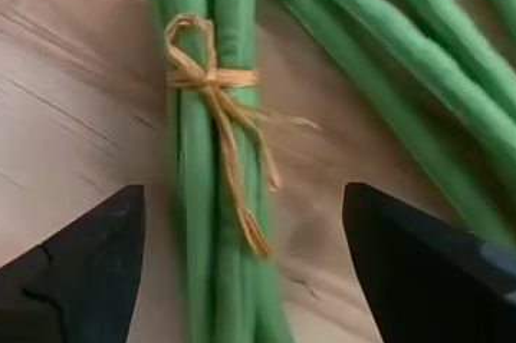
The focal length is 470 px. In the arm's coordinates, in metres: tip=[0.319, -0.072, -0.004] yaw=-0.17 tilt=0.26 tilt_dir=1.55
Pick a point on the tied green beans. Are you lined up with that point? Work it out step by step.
Tied green beans: at (220, 108)
Going straight down, the gripper lands at: (252, 200)
Offset right in the picture ≈ -0.008 m
Offset up in the picture ≈ 0.023 m
Picture right, in the arm's axes = (cos(yaw), sin(yaw)) = (cos(-0.17), sin(-0.17)) = (0.986, -0.169)
Picture up, in the arm's axes = (-sin(yaw), cos(yaw)) = (0.169, 0.986)
Move = offset right × picture right + offset up × picture up = -0.008 × (0.986, -0.169) + 0.023 × (0.169, 0.986) = (-0.004, 0.024) m
New position = tip + move = (0.319, -0.072) + (-0.004, 0.024) = (0.315, -0.048) m
Length of the move = √((-0.004)² + 0.024²) = 0.024 m
Lined up (within 0.02 m)? 0.024 ≥ 0.02, so no
